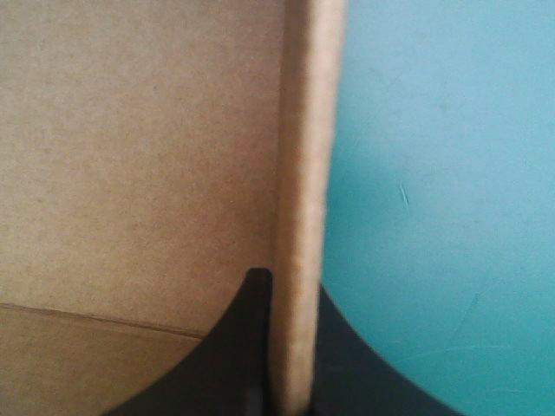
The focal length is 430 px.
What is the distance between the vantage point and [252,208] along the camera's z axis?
16.6 centimetres

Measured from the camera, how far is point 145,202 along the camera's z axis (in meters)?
0.168

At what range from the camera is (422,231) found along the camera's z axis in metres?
0.170

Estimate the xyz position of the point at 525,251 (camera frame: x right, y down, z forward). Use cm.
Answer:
(9.7, 2.5, 16.9)

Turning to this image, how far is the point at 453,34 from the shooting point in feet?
0.507

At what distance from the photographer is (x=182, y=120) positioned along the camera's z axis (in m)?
0.162

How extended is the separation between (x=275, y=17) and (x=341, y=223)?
8.1cm

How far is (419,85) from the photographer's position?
0.159 metres

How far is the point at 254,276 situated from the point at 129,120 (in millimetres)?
86

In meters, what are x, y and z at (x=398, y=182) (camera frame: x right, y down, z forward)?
(0.047, -0.002, 0.167)

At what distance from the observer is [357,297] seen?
178 mm

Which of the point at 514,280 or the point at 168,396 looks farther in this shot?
the point at 514,280

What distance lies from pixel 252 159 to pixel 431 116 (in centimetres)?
6.9

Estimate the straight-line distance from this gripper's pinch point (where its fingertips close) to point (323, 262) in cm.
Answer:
5.6

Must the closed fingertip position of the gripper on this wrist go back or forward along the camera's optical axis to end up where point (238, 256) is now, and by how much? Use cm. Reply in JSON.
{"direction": "forward", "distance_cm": 4.7}

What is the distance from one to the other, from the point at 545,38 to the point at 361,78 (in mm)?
65

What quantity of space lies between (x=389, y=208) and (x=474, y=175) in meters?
0.034

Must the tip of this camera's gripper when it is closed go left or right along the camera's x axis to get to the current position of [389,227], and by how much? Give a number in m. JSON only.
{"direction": "right", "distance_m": 0.044}

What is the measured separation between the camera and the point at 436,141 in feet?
0.533

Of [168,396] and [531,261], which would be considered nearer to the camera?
[168,396]

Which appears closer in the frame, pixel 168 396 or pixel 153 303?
pixel 168 396

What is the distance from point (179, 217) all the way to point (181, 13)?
0.075 m

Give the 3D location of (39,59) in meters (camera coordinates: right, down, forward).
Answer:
(-0.088, -0.048, 0.161)

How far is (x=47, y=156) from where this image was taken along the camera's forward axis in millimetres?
167

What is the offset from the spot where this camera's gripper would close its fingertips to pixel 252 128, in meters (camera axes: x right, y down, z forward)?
(-0.010, -0.054, 0.038)
